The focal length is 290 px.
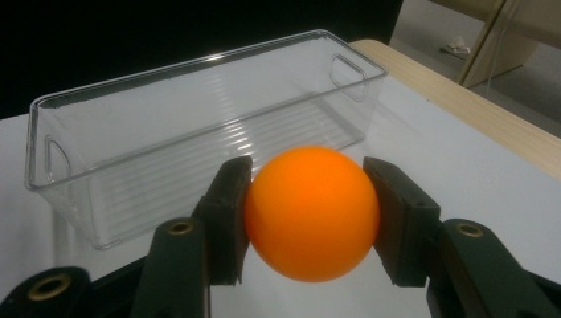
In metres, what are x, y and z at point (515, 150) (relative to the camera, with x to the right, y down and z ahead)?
(0.255, -0.009, 0.309)

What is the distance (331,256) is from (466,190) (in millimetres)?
233

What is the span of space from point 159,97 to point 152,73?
22 mm

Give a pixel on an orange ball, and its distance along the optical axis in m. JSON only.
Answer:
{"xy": [312, 212], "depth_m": 0.065}

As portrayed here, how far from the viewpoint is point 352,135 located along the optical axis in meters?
0.28

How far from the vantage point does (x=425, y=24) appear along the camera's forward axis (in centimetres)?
221.6

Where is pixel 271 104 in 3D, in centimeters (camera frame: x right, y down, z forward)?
(-0.9, -6.1, 32.3)

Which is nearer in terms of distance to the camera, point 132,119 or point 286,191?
point 286,191

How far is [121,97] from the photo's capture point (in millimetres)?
234

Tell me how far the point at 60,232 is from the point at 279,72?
23.6 centimetres

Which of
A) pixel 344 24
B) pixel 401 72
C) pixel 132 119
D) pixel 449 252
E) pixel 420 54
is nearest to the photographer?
pixel 449 252

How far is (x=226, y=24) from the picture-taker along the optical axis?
1.06 metres

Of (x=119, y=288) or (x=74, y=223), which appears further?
(x=74, y=223)

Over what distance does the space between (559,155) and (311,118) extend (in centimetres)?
28.4

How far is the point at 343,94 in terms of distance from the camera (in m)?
0.23

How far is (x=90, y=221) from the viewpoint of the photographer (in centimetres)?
19.9

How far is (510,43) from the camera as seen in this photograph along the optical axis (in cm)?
151.9

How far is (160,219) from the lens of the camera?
222 millimetres
